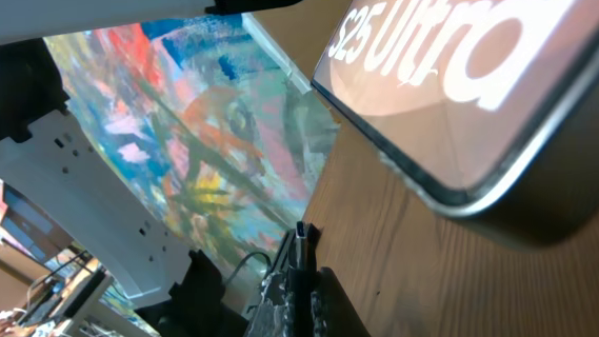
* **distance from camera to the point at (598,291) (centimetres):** 24.1
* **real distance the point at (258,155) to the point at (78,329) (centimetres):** 86.6
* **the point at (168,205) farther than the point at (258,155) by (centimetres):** 33.5
